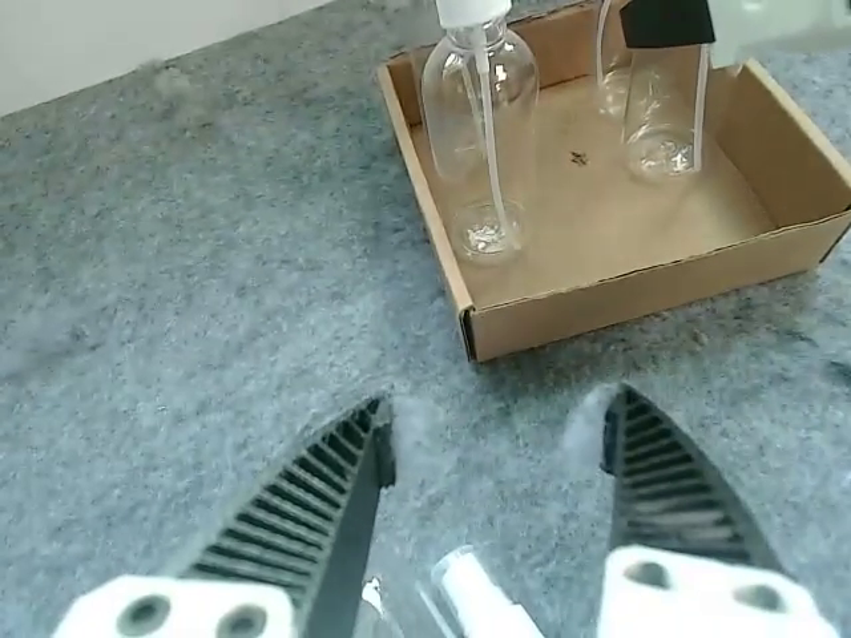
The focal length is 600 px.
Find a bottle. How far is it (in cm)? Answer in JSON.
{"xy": [480, 73], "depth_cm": 19.9}
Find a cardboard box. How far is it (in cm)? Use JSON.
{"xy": [621, 249], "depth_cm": 26.4}
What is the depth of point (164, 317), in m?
0.28
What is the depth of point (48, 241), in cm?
31.7
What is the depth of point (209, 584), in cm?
7.8
